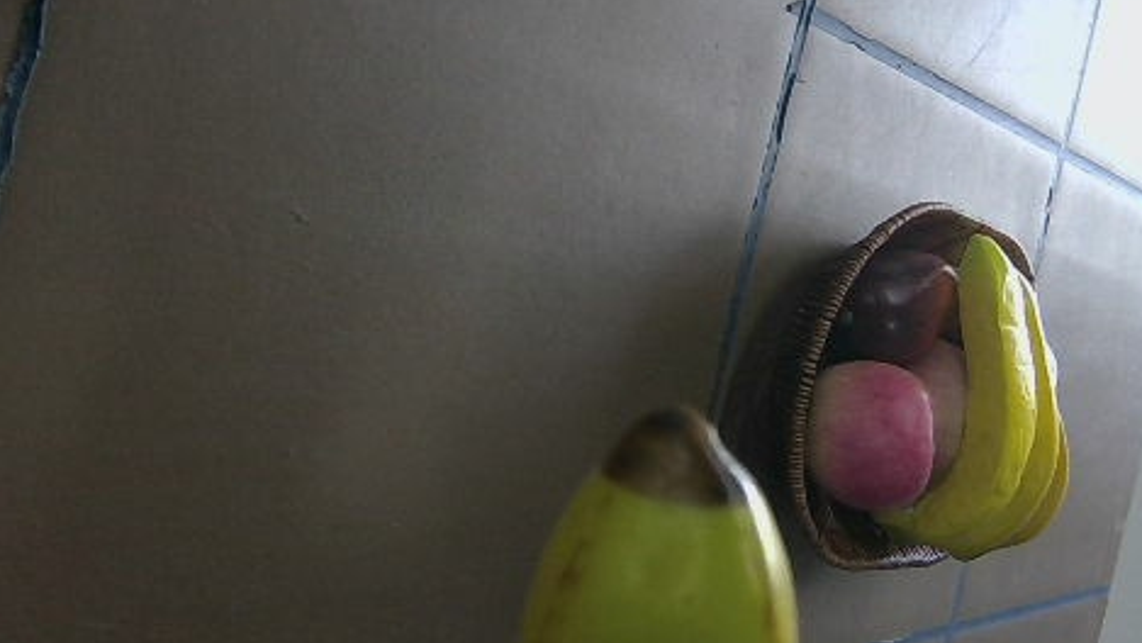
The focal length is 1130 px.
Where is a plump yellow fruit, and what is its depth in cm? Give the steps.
Location: (980, 485)
Edges: (932, 544), (1023, 279)
Span in pixels = √((1023 - 932)² + (544 - 279)²) = 280 px
True span ≈ 16.7 cm
Depth = focal length × true span / span in pixels = 1130 × 16.7 / 280 = 67.4 cm
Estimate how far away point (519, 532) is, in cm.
52.9
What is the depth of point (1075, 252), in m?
0.976
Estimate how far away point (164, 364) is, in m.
0.389
